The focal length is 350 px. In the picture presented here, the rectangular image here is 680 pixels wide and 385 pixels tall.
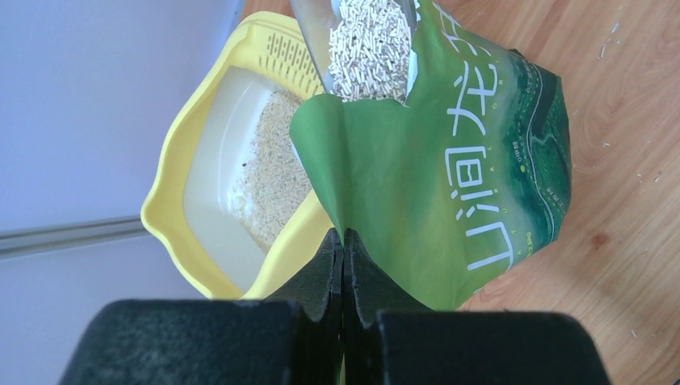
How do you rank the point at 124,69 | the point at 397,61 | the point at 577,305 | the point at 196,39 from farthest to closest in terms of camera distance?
1. the point at 196,39
2. the point at 124,69
3. the point at 577,305
4. the point at 397,61

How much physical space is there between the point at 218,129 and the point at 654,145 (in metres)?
0.528

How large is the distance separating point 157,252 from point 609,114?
0.702 meters

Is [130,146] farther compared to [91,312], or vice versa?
[130,146]

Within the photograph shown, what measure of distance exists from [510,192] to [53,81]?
0.568 m

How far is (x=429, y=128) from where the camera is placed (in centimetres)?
17.9

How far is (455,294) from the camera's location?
18.4 centimetres

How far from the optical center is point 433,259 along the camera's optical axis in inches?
7.00

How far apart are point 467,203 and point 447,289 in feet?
0.163

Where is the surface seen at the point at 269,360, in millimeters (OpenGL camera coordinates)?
(-7, -15, -30)

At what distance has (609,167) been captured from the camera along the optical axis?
12.82 inches

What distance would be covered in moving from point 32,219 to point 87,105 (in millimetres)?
199

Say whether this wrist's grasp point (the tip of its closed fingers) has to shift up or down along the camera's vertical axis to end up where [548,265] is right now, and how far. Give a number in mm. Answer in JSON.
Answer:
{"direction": "down", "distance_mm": 56}

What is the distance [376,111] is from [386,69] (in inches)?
1.16

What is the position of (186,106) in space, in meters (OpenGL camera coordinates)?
(-0.209, 0.117, -0.451)

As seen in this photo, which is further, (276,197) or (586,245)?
(276,197)

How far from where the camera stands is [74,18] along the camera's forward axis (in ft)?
1.438

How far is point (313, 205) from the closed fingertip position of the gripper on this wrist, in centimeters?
21.1

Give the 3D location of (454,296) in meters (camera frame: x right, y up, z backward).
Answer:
(0.057, -0.053, -0.184)

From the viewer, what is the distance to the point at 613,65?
12.53 inches

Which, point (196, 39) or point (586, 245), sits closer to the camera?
point (586, 245)

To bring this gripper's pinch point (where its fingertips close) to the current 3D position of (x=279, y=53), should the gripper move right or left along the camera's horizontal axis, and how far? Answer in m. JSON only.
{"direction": "left", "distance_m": 0.078}

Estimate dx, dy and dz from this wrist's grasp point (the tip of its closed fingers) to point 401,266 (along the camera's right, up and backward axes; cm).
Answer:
(2.8, -1.6, -1.7)

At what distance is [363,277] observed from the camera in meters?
0.094

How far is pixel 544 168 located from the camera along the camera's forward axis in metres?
0.254

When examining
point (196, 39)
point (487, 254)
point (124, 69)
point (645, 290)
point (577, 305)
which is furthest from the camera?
point (196, 39)

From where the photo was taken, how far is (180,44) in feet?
1.831
